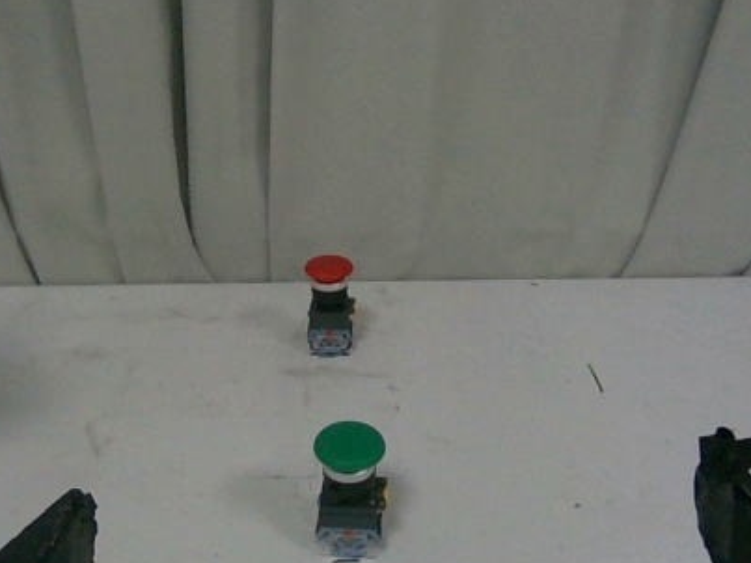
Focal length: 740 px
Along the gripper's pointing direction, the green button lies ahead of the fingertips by 231mm.
